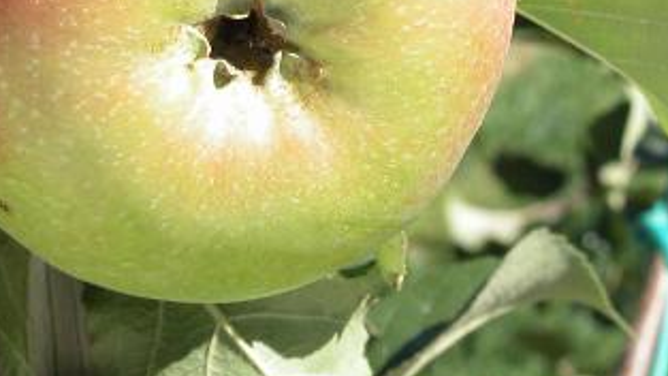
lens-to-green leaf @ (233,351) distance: 0.35 meters
